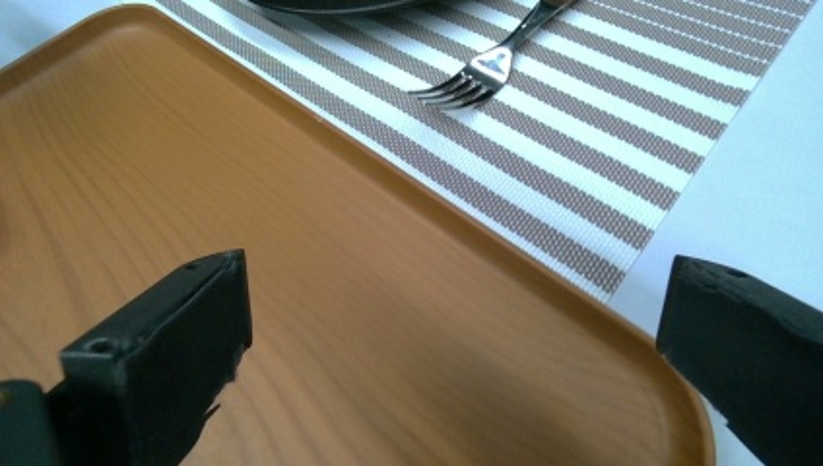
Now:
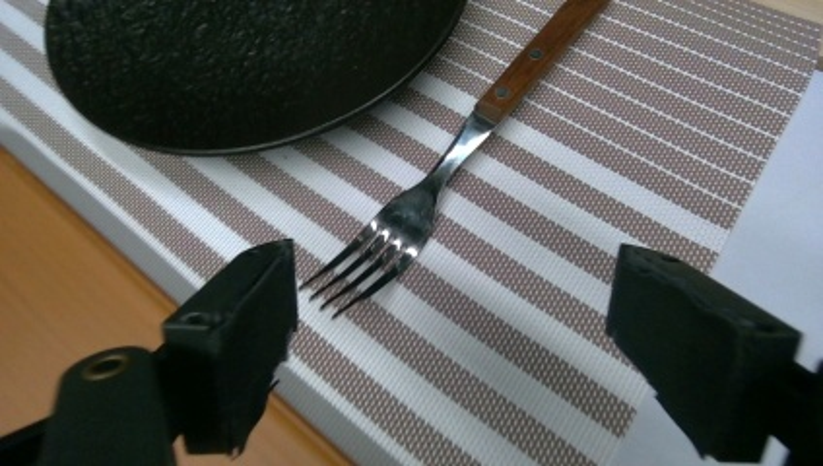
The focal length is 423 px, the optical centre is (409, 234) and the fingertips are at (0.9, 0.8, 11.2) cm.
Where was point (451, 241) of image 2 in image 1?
[522, 86]
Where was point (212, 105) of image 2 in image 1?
out of view
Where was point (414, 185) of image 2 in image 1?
[489, 46]
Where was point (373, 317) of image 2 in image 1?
[458, 131]
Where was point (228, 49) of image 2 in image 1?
out of view
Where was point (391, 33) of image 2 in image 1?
out of view
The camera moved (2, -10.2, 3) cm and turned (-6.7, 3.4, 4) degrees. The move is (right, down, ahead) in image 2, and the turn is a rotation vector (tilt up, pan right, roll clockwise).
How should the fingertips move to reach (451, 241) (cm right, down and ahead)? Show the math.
Match in image 1: (522, 86)
Lens distortion: small
With the camera's turn undone = (522, 86) rotated by (6.7, -3.4, -4) degrees = (488, 23)
Disparity in y = 23 - 241 = -218 px
Pixels from centre = 23 - 234 = -211 px
Depth = (focal length · move down - pixels from centre · move ahead) / disparity = (423 · (-10.2) - (-211) · 3) / (-218) = (-4314.6 - (-633)) / (-218) = -3681.6 / (-218) = 16.9 cm
Right of the camera = (x - centre x) · depth / focal length = (451 - 409) · 16.9 / 423 = 1.7 cm
Down from the camera = (y - centre y) · depth / focal length = (241 - 234) · 16.9 / 423 = 0.3 cm
From the fingertips = (right, down, depth) - fingertips = (1.7, 0.3, 16.9) - (0.9, 0.8, 11.2) = (0.8, -0.5, 5.7) cm
Between the fingers? no
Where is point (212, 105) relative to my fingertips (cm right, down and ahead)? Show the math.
Match in image 1: out of view, so can't triangulate
Depth by eye ≈ 18.7 cm
Right of the camera = (x - centre x) · depth / focal length = (212 - 409) · 18.7 / 423 = -8.7 cm
Down from the camera = (y - centre y) · depth / focal length = (105 - 234) · 18.7 / 423 = -5.7 cm
From the fingertips = (right, down, depth) - fingertips = (-8.7, -5.7, 18.7) - (0.9, 0.8, 11.2) = (-9.6, -6.5, 7.5) cm
Between the fingers? no
